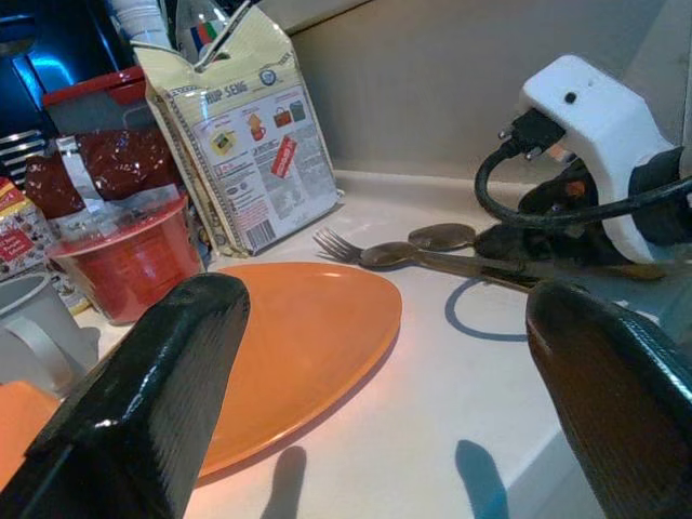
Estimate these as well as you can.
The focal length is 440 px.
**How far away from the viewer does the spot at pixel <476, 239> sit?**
35.4 cm

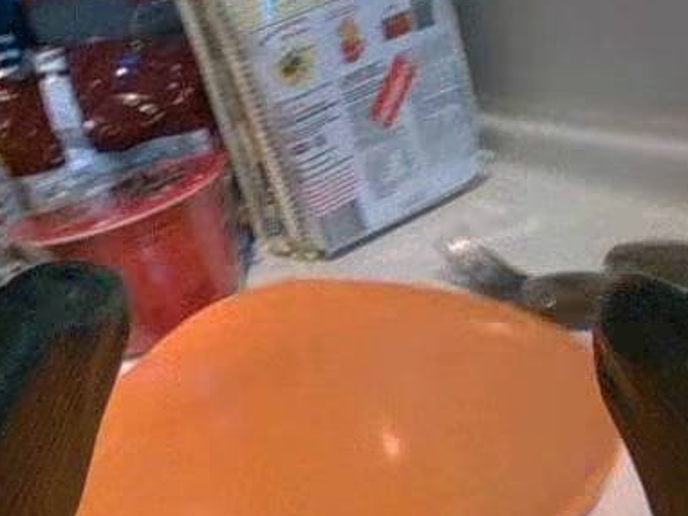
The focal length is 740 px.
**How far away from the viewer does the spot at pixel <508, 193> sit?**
48.1 cm

